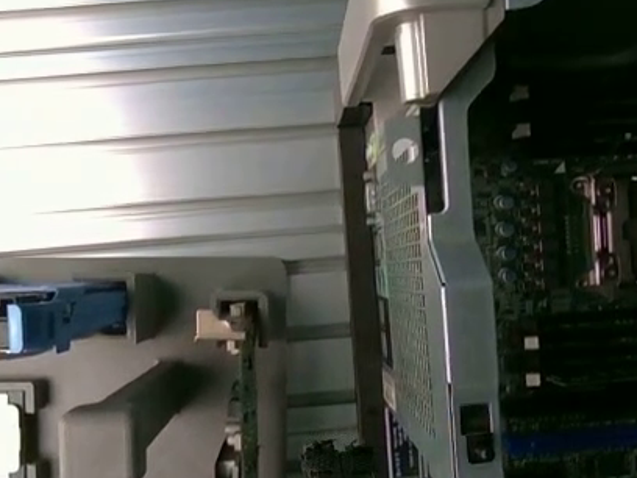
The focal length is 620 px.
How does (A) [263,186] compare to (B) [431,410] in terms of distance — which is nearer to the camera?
(B) [431,410]

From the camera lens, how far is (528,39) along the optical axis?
0.311 metres

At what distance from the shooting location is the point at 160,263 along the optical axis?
0.359 m

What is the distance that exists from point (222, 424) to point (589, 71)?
0.953ft

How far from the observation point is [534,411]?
13.61 inches

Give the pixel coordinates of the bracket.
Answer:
(230, 324)

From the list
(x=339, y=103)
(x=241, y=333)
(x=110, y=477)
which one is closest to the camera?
(x=110, y=477)

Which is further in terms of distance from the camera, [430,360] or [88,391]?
[88,391]

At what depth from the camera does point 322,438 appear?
1.186 ft

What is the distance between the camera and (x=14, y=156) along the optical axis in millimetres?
365

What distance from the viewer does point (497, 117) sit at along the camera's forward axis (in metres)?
0.351

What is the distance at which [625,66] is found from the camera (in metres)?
0.354

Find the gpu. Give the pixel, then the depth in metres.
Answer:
[247, 431], 0.291 metres

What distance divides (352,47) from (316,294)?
0.152 m

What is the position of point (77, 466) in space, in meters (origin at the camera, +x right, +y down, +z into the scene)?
(-0.088, 0.082, 0.214)

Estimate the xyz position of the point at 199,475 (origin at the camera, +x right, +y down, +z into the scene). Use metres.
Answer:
(-0.071, 0.140, 0.353)

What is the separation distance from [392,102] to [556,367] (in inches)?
6.82

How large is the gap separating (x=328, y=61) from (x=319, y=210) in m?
0.087

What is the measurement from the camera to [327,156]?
14.53 inches
